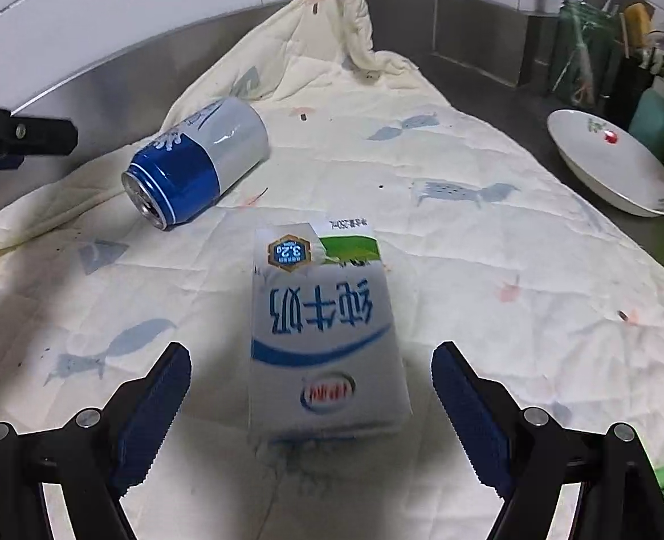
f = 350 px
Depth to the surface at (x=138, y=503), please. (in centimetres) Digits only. 13.2
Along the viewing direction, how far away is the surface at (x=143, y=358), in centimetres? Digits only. 18.4
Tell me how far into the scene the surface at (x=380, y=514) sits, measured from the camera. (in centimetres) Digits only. 13.4
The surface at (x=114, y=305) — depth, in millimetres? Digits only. 207
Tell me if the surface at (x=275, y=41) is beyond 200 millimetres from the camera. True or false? True.
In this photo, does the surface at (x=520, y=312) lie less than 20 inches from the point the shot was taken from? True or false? True.
